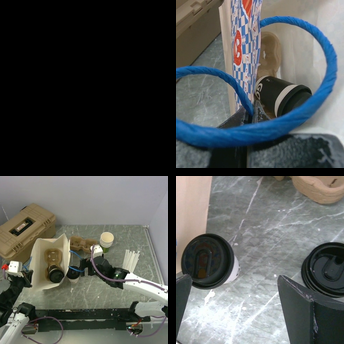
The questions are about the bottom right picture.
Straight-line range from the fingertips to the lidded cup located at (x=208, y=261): 8.7 cm.
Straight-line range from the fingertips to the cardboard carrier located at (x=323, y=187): 22.5 cm.
